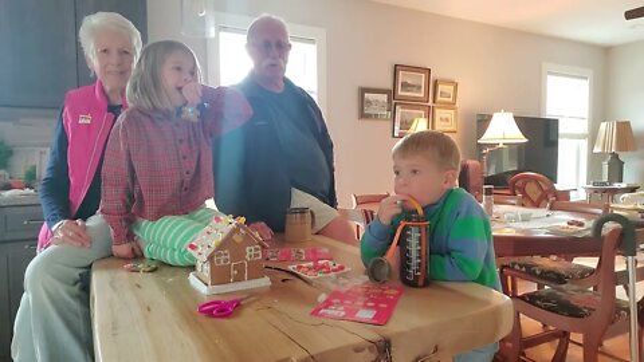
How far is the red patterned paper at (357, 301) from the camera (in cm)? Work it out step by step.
Opposite edges: (315, 306), (392, 315)
Actual span across the view: about 13.1 cm
Span in the image = sqrt((392 - 315)^2 + (315 - 306)^2) = 78 px
Focal length: about 420 px
Depth = focal length * actual span / span in the image = 420 * 13.1 / 78 = 70.5 cm
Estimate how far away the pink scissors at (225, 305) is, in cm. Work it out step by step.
Opposite edges: (199, 305), (253, 297)
Actual span across the view: about 9.0 cm
Span in the image = sqrt((253 - 199)^2 + (305 - 297)^2) = 55 px
Depth = focal length * actual span / span in the image = 420 * 9.0 / 55 = 68.7 cm
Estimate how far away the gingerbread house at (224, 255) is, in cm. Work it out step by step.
Opposite edges: (188, 277), (269, 278)
Actual span across the view: about 15.9 cm
Span in the image = sqrt((269 - 188)^2 + (278 - 277)^2) = 81 px
Depth = focal length * actual span / span in the image = 420 * 15.9 / 81 = 82.4 cm
